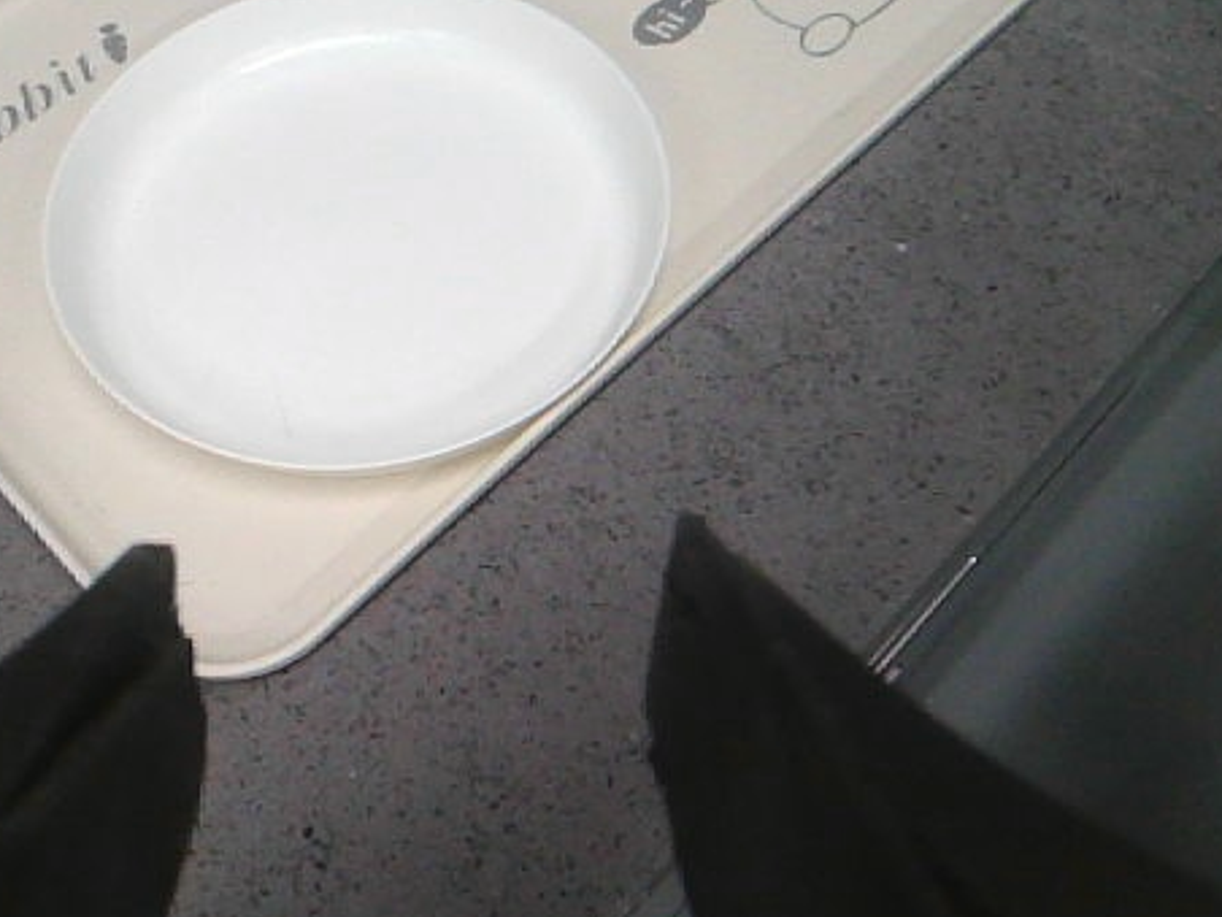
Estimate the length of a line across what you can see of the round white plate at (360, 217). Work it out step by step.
Real size ≈ 18.2 cm
Opposite edges: (47, 223), (666, 223)
Apparent size = 666 − 47 = 619 px
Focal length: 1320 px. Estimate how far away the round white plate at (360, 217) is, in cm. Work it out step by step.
Depth = focal length × real size / apparent size = 1320 × 18.2 / 619 = 38.8 cm
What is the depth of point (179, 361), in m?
0.380
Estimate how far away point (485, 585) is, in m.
0.340
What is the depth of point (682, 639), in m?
0.118
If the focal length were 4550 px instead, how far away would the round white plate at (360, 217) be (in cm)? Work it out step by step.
Depth = focal length × real size / apparent size = 4550 × 18.2 / 619 = 133.8 cm
